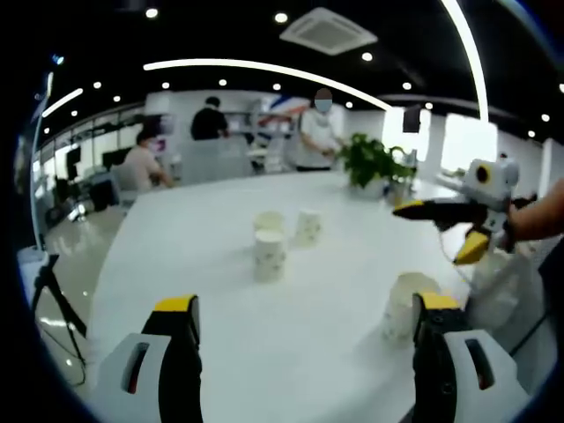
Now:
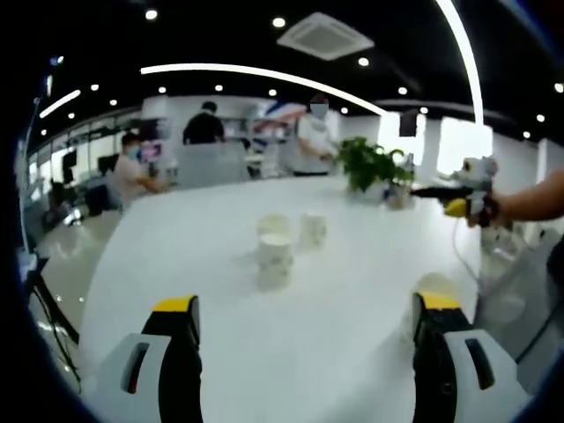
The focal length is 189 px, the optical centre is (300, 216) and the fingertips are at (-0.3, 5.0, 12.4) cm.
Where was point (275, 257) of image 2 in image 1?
[269, 253]
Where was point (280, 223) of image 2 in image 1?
[274, 220]
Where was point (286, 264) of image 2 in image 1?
[279, 260]
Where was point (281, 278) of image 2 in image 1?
[274, 273]
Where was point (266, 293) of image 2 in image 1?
[261, 288]
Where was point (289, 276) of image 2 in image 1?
[281, 270]
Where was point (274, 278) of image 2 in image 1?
[268, 272]
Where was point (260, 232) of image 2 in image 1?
[256, 228]
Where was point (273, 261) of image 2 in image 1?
[267, 256]
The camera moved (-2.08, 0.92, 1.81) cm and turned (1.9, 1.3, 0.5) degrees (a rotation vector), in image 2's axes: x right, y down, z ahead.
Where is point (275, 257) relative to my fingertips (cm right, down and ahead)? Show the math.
In image 1: (269, 253)
Lens distortion: too large to triangulate
Estimated depth ≈ 28.7 cm
Right of the camera = (x - centre x) * depth / focal length = (275 - 300) * 28.7 / 189 = -3.8 cm
Down from the camera = (y - centre y) * depth / focal length = (257 - 216) * 28.7 / 189 = 6.2 cm
From the fingertips = (right, down, depth) - fingertips = (-3.8, 6.2, 28.7) - (-0.3, 5.0, 12.4) = (-3.5, 1.2, 16.3) cm
Between the fingers? no
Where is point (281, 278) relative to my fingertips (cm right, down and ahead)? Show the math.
In image 1: (274, 273)
Lens distortion: too large to triangulate
Estimated depth ≈ 30.6 cm
Right of the camera ≈ -3.2 cm
Down from the camera ≈ 10.5 cm
From the fingertips = (right, down, depth) - fingertips = (-3.2, 10.5, 30.6) - (-0.3, 5.0, 12.4) = (-2.9, 5.5, 18.2) cm
Between the fingers? no
